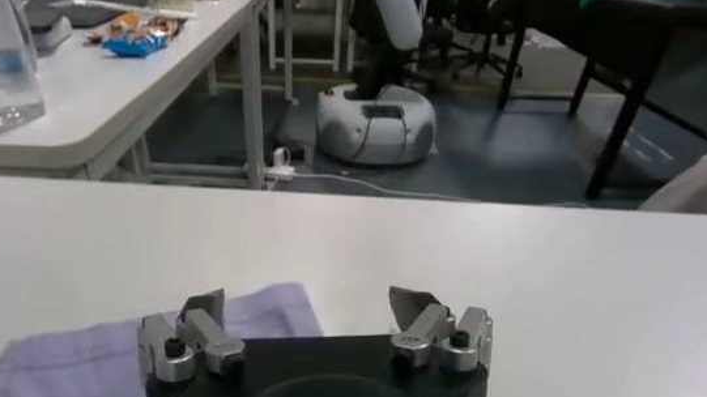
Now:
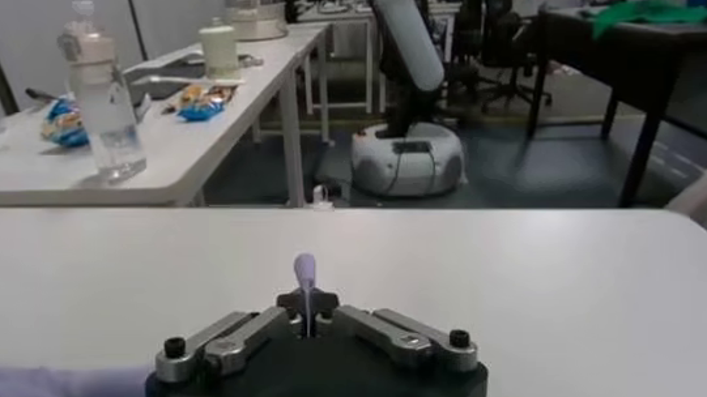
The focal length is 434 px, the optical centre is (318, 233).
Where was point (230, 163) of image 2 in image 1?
[182, 117]
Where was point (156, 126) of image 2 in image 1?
[72, 59]
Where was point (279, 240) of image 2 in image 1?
[234, 245]
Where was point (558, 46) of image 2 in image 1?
[537, 14]
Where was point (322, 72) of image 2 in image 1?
[287, 23]
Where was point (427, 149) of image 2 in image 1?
[399, 115]
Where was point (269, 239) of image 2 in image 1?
[220, 242]
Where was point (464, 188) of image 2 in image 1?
[434, 160]
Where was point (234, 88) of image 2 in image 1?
[182, 21]
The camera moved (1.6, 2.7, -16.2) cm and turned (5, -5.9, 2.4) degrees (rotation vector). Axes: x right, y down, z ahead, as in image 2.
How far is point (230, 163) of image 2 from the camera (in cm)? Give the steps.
Same point in image 1: (182, 117)
Lens distortion: small
Without the rotation = (182, 117) rotated by (-5, 5.9, -2.4) degrees = (228, 164)
Shift in x = 228 - 230 = -2 px, too small to triangulate
Estimated depth ≈ 278.3 cm
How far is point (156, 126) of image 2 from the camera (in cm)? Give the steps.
Same point in image 1: (72, 59)
Lens distortion: small
Without the rotation = (72, 59) rotated by (-5, 5.9, -2.4) degrees = (128, 118)
Shift in x = 128 - 156 = -28 px
Pixels from centre = 128 - 318 = -190 px
Depth = (focal length · move right - pixels from centre · move ahead) / shift = (434 · 1.6 - (-190) · (-16.2)) / (-28) = (694.4 - 3078) / (-28) = -2383.6 / (-28) = 85.1 cm
